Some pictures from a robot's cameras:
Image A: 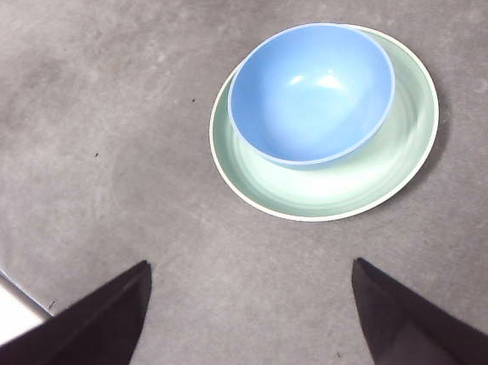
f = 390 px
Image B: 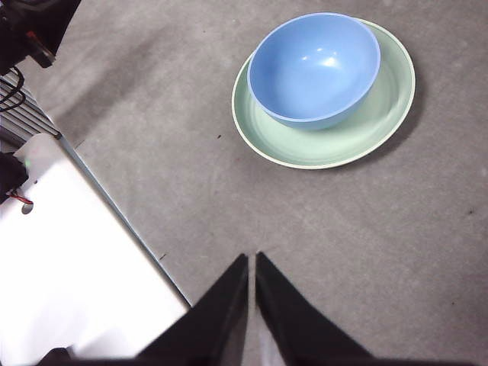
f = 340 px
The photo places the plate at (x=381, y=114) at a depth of thirty-seven centimetres.
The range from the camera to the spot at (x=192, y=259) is thirty-seven centimetres.
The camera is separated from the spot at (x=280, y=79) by forty-one centimetres.
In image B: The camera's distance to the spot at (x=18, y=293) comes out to forty-two centimetres.
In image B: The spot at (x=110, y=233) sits forty-one centimetres from the camera.
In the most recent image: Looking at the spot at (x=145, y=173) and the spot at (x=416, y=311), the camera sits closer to the spot at (x=416, y=311).
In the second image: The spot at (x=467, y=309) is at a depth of twenty-nine centimetres.
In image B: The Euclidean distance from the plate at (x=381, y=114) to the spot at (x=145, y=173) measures twenty-nine centimetres.
